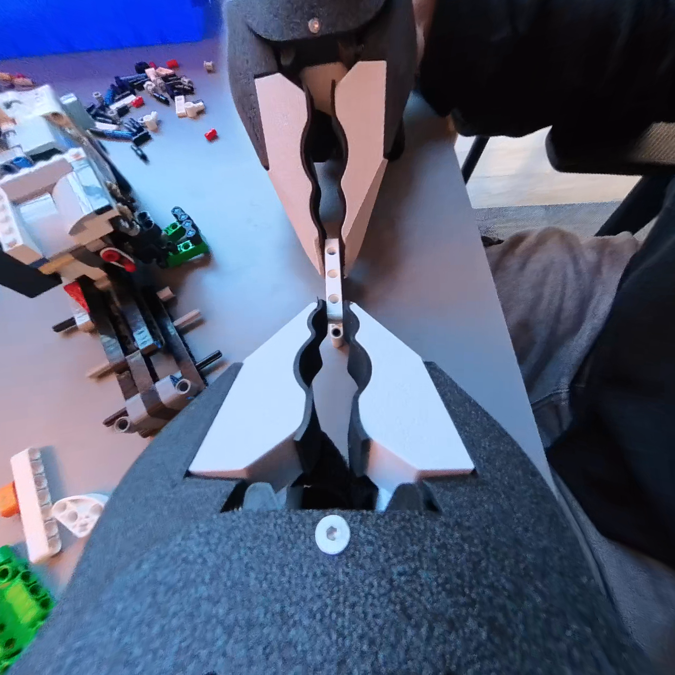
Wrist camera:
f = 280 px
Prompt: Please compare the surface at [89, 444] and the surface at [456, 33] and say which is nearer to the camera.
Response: surface at [89, 444]

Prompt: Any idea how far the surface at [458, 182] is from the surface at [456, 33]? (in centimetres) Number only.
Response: 9.5

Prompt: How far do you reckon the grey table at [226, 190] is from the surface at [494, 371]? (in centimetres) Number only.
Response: 23.2

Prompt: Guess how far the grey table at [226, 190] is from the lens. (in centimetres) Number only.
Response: 22.1

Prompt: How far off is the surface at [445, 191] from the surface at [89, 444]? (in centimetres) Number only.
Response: 28.6

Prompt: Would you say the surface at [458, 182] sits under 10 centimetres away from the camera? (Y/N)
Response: N.

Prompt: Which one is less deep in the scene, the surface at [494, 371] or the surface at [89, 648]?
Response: surface at [89, 648]

